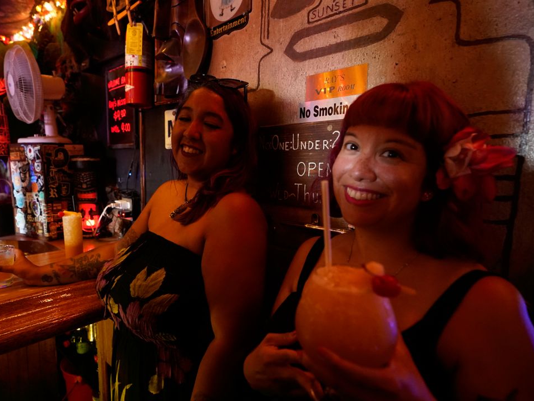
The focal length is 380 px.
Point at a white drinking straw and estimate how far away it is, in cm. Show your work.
Pixel: (326, 222)
Edge pixels: (324, 180), (328, 266)
Size in pixels = √((328 − 324)² + (266 − 180)²) = 86 px
Physical size ≈ 9.8 cm
Depth = focal length × physical size ÷ size in pixels = 380 × 9.8 ÷ 86 = 43.3 cm
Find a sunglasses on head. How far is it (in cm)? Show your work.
Pixel: (219, 81)
Edge pixels: (189, 77), (246, 87)
Size in pixels = √((246 − 189)² + (87 − 77)²) = 58 px
Physical size ≈ 13.0 cm
Depth = focal length × physical size ÷ size in pixels = 380 × 13.0 ÷ 58 = 85.2 cm
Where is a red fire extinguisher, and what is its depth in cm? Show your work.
Pixel: (138, 66)
Edge pixels: (136, 22), (140, 106)
Size in pixels = √((140 − 136)² + (106 − 22)²) = 84 px
Physical size ≈ 28.4 cm
Depth = focal length × physical size ÷ size in pixels = 380 × 28.4 ÷ 84 = 128.5 cm
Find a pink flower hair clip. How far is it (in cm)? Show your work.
Pixel: (473, 165)
Edge pixels: (440, 188), (507, 146)
Size in pixels = √((507 − 440)² + (188 − 146)²) = 79 px
Physical size ≈ 9.7 cm
Depth = focal length × physical size ÷ size in pixels = 380 × 9.7 ÷ 79 = 46.7 cm
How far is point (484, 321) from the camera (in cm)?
43.3
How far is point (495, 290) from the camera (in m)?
0.440
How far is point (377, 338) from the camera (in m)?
0.382
